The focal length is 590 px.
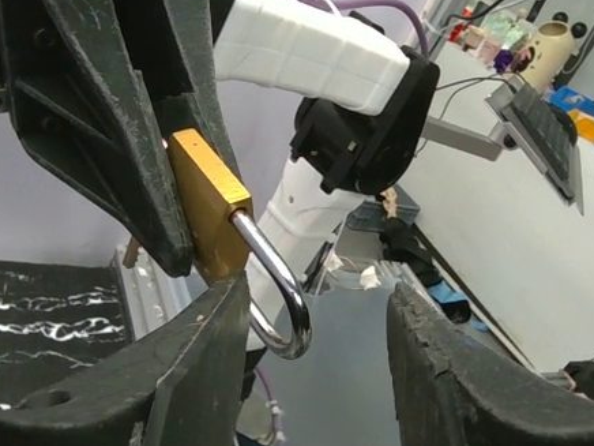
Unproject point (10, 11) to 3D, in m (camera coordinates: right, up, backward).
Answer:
(-0.081, 0.060, -0.167)

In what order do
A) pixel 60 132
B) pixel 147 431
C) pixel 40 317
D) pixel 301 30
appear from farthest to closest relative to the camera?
pixel 40 317 → pixel 301 30 → pixel 60 132 → pixel 147 431

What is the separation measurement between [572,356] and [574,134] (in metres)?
1.581

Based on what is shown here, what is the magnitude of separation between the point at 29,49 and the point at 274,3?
0.189 metres

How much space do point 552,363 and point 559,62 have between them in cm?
139.0

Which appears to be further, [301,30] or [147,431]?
[301,30]

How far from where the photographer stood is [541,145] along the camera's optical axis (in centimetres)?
73.5

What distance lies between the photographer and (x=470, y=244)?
280.2 cm

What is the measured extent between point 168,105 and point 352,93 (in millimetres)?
272

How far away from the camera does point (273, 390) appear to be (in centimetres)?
74.9

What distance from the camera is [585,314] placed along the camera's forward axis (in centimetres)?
229.7

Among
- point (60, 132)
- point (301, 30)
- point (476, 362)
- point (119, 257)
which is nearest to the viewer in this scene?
point (476, 362)

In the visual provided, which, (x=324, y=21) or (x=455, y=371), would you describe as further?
(x=324, y=21)

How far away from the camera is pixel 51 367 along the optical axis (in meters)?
0.646

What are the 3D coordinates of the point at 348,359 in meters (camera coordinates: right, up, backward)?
(0.076, -0.199, -0.864)

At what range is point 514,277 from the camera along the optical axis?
101.90 inches

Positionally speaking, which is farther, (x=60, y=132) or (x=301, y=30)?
(x=301, y=30)

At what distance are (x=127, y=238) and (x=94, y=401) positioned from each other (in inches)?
31.10

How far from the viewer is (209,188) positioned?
0.151 metres

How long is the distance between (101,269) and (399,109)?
51.1cm

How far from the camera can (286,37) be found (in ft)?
1.160

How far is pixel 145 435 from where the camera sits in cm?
6.3

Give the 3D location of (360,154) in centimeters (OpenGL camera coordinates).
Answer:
(5.1, 5.5, -47.3)
